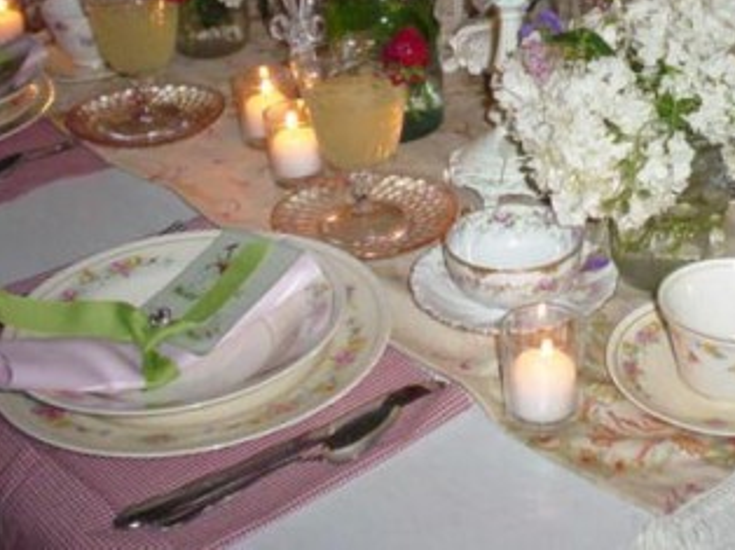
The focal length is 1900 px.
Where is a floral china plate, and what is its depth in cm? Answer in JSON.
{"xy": [230, 420], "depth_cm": 124.9}
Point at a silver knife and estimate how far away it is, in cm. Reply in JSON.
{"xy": [272, 459], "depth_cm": 121.0}
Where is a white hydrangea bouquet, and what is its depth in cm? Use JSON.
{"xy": [665, 99], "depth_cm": 128.3}
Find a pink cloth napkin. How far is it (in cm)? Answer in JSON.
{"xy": [197, 375], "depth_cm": 129.5}
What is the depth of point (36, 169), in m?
1.586
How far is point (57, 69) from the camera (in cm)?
178.8
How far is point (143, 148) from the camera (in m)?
1.628
